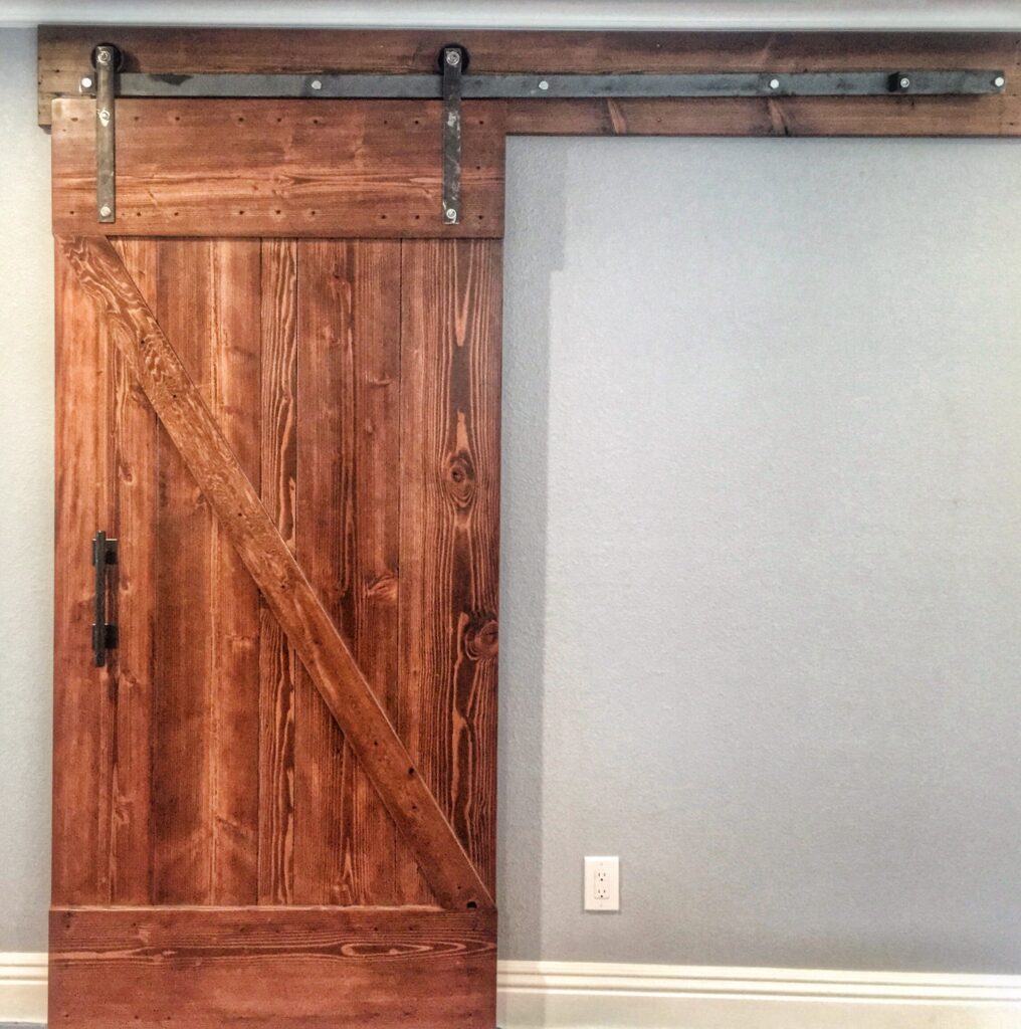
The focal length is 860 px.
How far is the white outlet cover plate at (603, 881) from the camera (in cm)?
194.4
